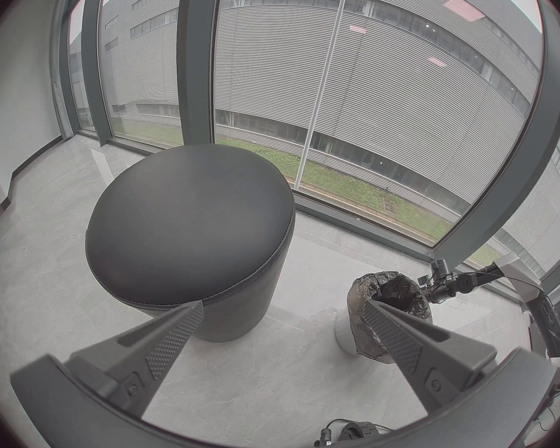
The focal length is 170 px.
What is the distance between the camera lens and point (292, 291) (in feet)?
1.974

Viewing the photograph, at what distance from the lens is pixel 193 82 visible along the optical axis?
1.846 feet

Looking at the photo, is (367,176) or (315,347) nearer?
(315,347)

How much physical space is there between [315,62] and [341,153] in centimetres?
39.5

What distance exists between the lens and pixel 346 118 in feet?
1.934

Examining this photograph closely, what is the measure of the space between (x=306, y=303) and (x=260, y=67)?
95.8 cm

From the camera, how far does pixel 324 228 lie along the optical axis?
0.836 m

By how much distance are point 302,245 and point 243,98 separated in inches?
28.79

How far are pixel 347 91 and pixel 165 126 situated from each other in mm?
1105

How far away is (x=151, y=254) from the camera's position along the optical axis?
148mm

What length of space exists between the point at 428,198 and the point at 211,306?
938 mm

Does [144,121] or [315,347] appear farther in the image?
[144,121]

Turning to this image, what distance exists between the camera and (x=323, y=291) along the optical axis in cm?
61.5

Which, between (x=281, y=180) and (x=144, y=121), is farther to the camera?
(x=144, y=121)

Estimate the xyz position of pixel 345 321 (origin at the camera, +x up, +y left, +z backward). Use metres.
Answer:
(-0.289, -0.194, -0.449)

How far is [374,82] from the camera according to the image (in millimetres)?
458

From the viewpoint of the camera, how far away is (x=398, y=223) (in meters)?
0.797

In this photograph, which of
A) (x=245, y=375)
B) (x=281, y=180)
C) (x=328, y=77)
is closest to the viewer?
(x=281, y=180)

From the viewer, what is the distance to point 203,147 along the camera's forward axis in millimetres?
295

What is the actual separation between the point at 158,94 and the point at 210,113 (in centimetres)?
46.1

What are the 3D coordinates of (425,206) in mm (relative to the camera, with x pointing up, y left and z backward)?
(82, -712, -676)

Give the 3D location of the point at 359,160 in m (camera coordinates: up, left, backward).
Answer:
(0.279, -0.349, -0.680)

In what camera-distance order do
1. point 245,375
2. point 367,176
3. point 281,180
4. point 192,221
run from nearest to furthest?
point 192,221 < point 281,180 < point 245,375 < point 367,176
